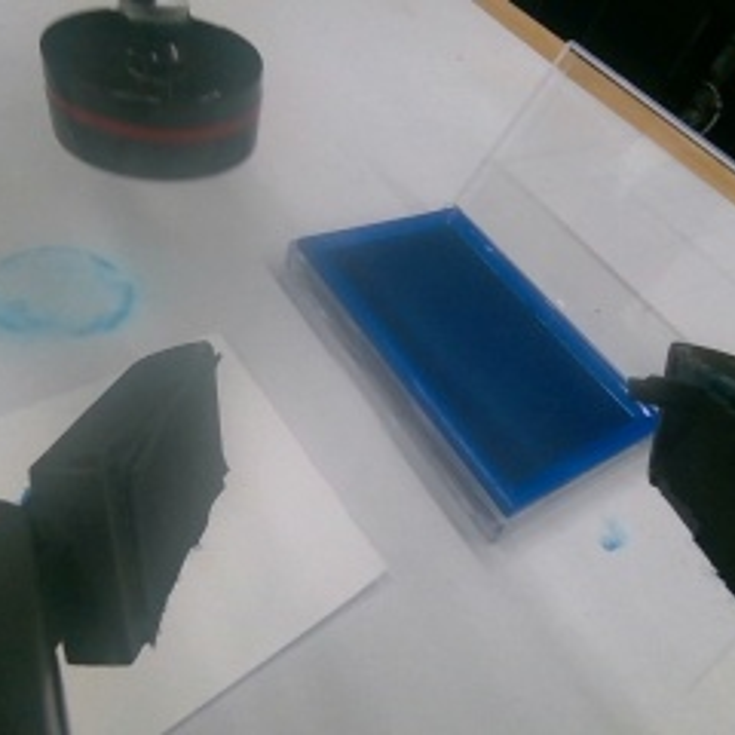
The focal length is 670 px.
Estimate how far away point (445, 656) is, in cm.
18.5
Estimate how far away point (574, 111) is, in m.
0.28
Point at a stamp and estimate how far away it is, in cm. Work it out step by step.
Position in the image: (154, 68)
Edge pixels: (47, 90), (261, 90)
Span in the image = 261 - 47 = 214 px
Physical span ~ 4.9 cm
Depth = focal length * physical span / span in the image = 670 * 4.9 / 214 = 15.3 cm
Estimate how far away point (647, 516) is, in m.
0.24
